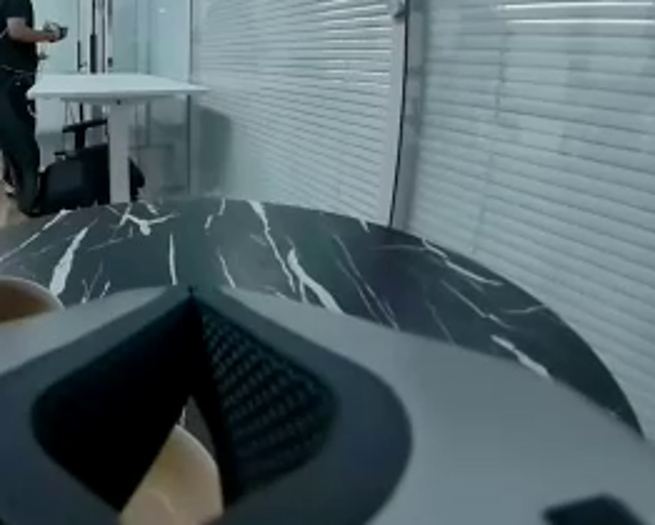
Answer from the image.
Can you tell how far the surface at [188, 126] is from the camera?
approximately 59.0 inches
Next, the distance between the surface at [241, 116] and the surface at [396, 73].
approximately 25.8 inches
How far away does the surface at [423, 283] sit from the point where this was shot?
approximately 20.9 inches
distance from camera to the surface at [86, 181]?
approximately 50.9 inches
I want the one farther from the camera, the surface at [121, 13] or the surface at [443, 11].
the surface at [121, 13]
quick q: the surface at [396, 73] farther from cam than the surface at [241, 116]?
no
